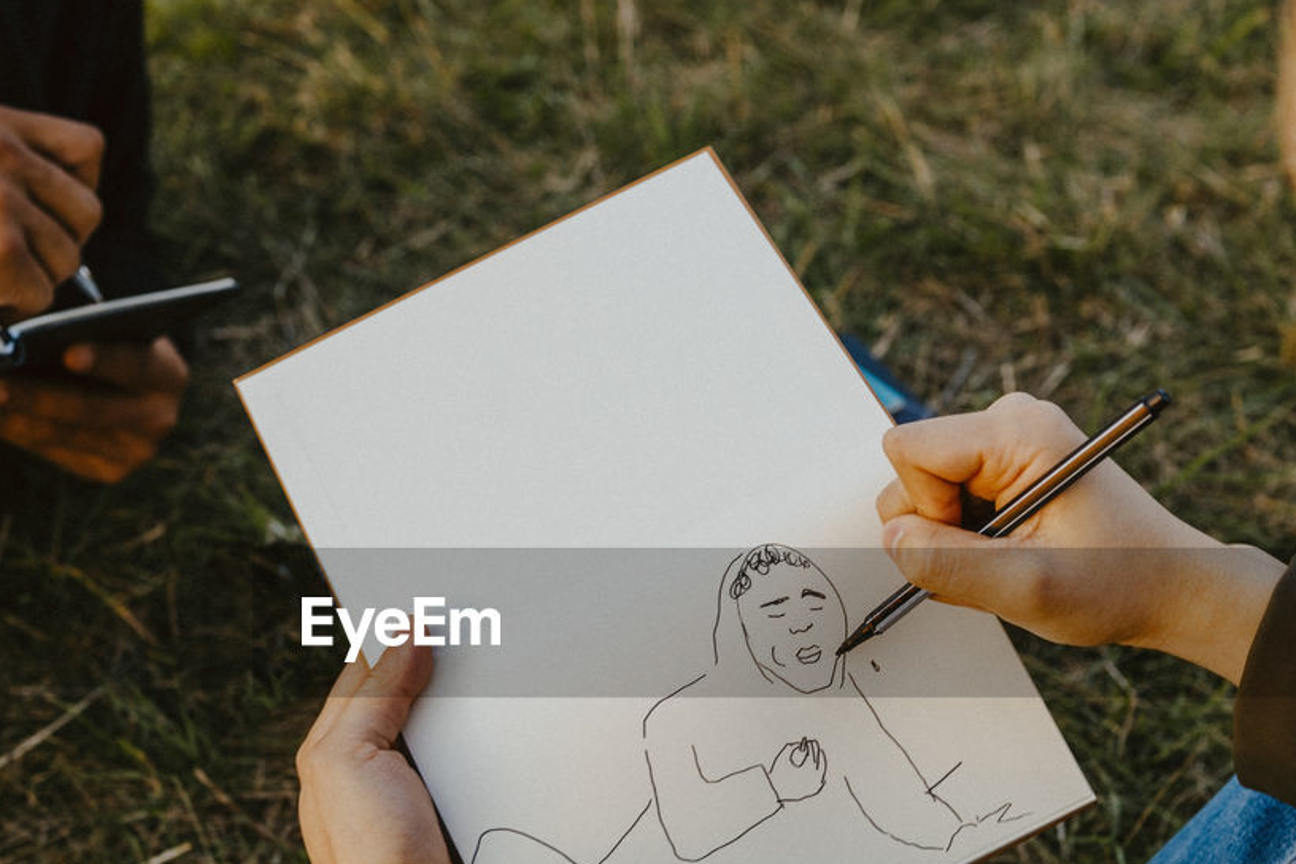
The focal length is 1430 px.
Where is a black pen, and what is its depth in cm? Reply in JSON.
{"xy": [1022, 509], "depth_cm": 49.6}
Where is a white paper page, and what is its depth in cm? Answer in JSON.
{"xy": [636, 605], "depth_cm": 55.1}
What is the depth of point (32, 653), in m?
0.80
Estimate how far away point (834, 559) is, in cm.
55.1
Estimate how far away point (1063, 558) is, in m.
0.50
